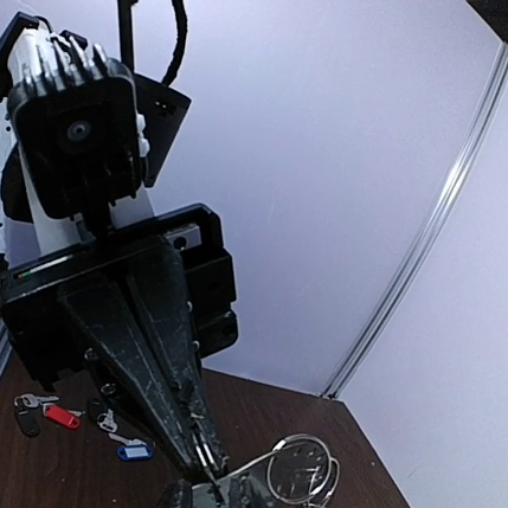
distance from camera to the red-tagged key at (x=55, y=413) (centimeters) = 47.0
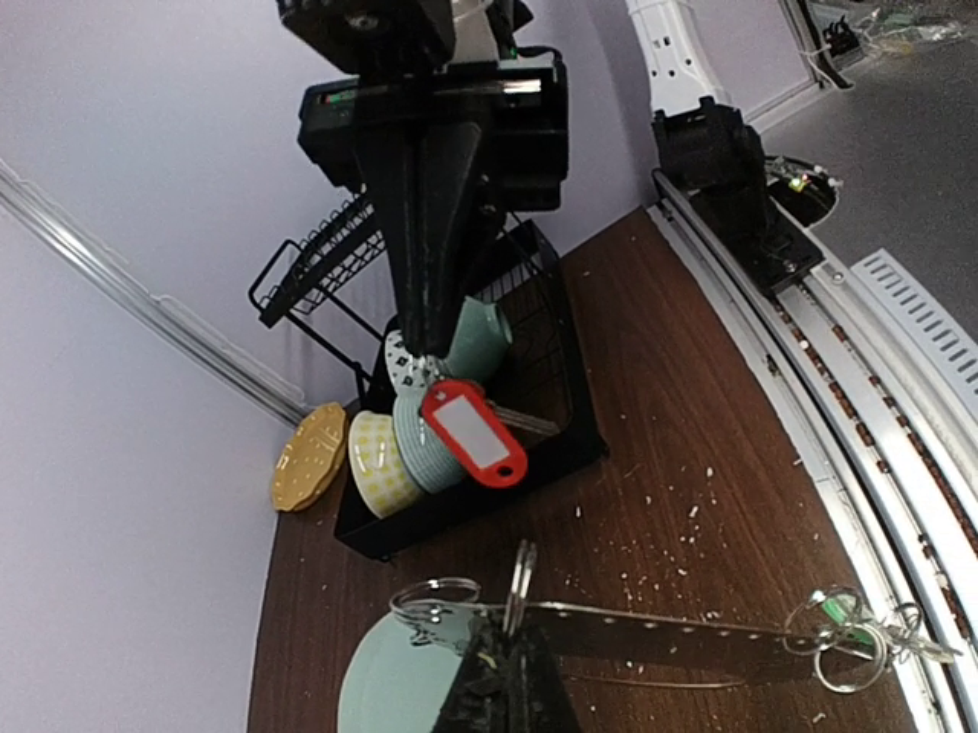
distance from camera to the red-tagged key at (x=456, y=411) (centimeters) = 17.2
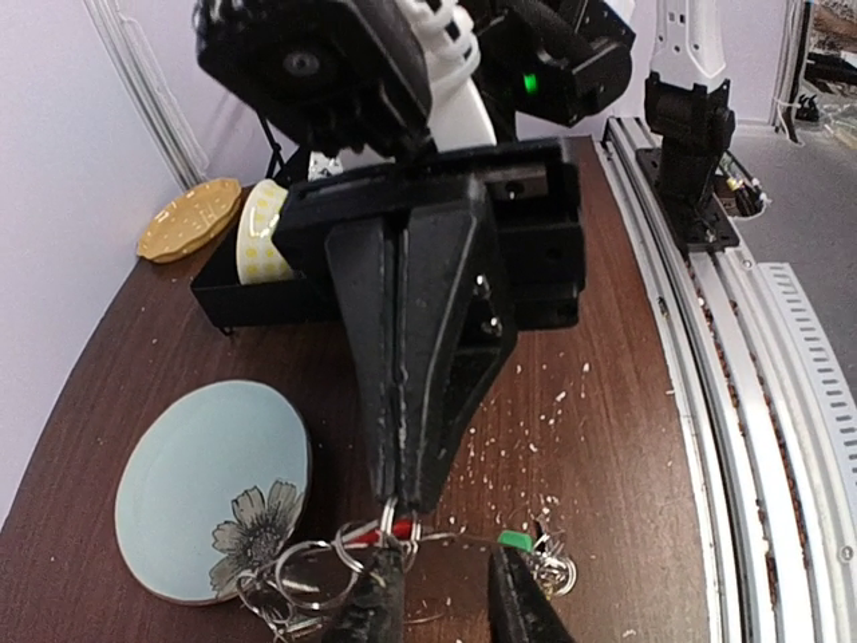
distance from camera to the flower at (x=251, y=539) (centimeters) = 28.4
